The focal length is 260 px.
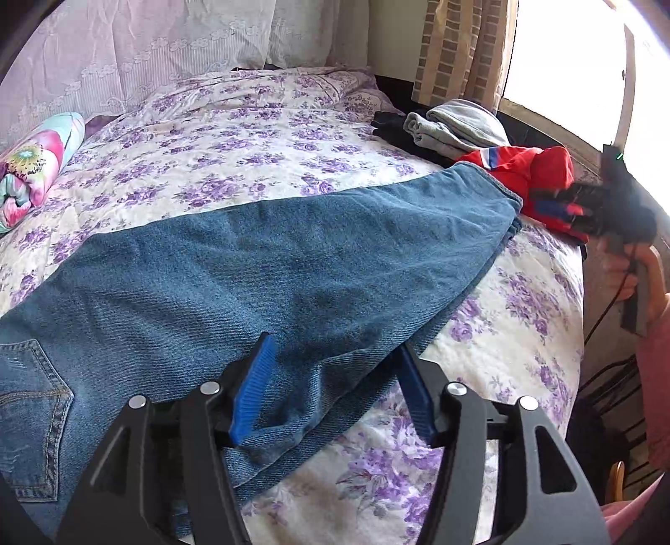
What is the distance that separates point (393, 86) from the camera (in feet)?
2.365

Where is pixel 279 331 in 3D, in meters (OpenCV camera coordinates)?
(-0.026, 0.026, 0.118)

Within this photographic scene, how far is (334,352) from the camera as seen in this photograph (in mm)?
109

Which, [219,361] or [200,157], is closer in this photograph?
[219,361]

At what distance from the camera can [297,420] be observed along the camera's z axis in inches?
3.46

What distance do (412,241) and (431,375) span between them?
0.107m

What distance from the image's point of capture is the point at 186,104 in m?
0.459

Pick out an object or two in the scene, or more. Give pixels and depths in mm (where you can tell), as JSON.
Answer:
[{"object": "rolled floral blanket", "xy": [29, 168]}, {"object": "red garment", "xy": [531, 176], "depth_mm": 291}]

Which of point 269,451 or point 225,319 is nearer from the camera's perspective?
point 269,451

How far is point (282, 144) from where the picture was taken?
1.189ft

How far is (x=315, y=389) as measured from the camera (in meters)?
0.096

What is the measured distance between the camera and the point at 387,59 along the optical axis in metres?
0.730

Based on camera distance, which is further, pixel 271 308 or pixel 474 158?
pixel 474 158

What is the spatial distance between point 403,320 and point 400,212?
0.316ft

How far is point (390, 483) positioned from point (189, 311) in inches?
4.78

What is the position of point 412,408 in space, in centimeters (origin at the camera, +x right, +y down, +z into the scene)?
(2.9, 4.8, 8.1)

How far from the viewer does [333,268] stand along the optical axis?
0.144 metres

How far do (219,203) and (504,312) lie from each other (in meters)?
0.256
